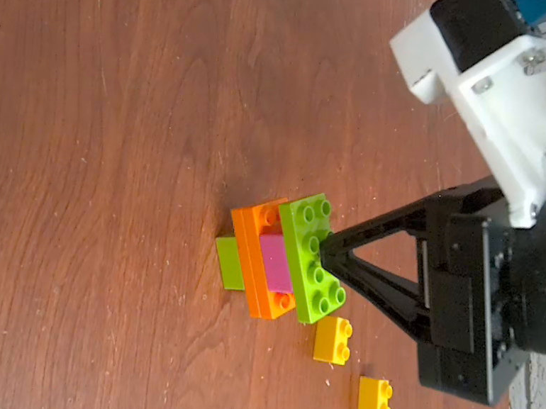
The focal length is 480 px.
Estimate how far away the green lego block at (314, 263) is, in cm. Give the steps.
Real size ~ 6.5 cm
Edge pixels: (303, 198), (323, 316)
Size in pixels = sqrt((323 - 303)**2 + (316 - 198)**2) = 120 px
Depth = focal length * real size / size in pixels = 480 * 6.5 / 120 = 26.0 cm
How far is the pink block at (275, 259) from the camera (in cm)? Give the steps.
Real size ~ 3.3 cm
Edge pixels: (272, 234), (281, 292)
Size in pixels = sqrt((281 - 272)**2 + (292 - 234)**2) = 59 px
Depth = focal length * real size / size in pixels = 480 * 3.3 / 59 = 26.8 cm
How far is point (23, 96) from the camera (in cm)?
23.0
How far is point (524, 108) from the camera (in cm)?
19.0
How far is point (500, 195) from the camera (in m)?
0.199
